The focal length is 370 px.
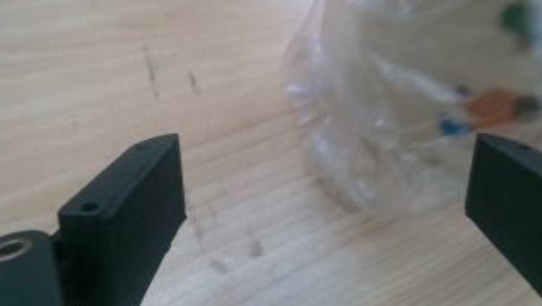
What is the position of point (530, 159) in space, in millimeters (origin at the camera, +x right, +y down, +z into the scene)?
(57, 2, 79)

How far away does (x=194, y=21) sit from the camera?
0.235 meters

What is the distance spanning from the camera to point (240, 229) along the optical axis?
16.5 centimetres

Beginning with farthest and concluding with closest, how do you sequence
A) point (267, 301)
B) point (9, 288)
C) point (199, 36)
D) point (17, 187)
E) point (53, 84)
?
1. point (199, 36)
2. point (53, 84)
3. point (17, 187)
4. point (267, 301)
5. point (9, 288)

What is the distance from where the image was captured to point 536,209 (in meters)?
0.074

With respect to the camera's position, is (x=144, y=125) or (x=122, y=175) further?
(x=144, y=125)

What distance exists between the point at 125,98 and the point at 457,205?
0.581 feet

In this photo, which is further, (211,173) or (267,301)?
(211,173)

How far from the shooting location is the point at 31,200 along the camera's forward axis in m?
0.169

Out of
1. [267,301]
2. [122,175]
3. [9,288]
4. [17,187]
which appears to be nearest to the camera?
[9,288]

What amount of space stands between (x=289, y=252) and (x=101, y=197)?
10.5 cm

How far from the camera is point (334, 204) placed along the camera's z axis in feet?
0.566

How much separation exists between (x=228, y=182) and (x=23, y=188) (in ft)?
0.303

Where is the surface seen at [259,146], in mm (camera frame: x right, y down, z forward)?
(-6, -4, 188)

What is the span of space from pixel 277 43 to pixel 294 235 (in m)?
0.122

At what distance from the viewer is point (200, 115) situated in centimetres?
19.7

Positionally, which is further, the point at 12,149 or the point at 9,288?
the point at 12,149

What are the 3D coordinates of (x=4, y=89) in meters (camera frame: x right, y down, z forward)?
(-0.143, -0.034, 0.202)

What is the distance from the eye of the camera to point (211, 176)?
0.178 meters

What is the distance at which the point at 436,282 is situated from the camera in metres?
0.155

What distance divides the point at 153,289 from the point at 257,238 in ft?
0.151

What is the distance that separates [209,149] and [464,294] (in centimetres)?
13.0

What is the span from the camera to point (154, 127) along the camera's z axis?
0.630 ft
